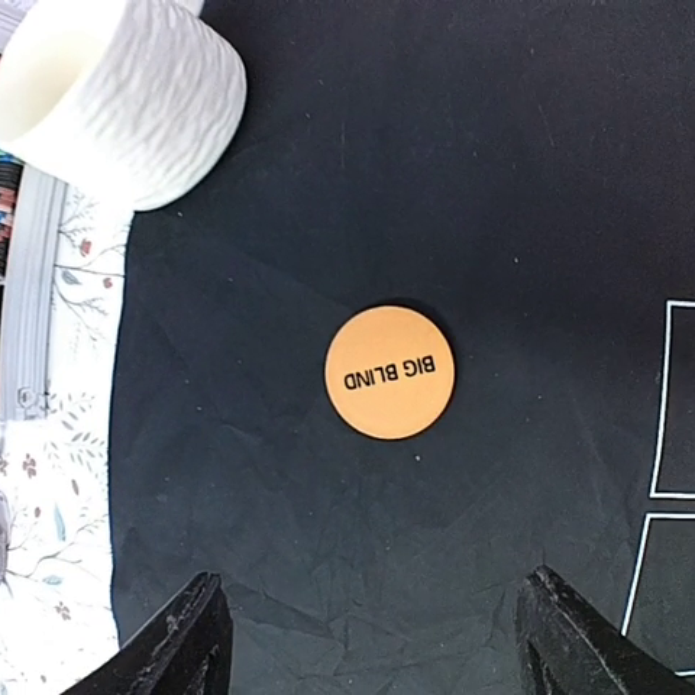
In the direction the fingers point, how far is the orange disc at (390, 372) ahead of the jaws, in m?
about 0.097 metres
Sideways, where's the orange disc at (390, 372) compared to the fingertips, in m?
0.008 metres right
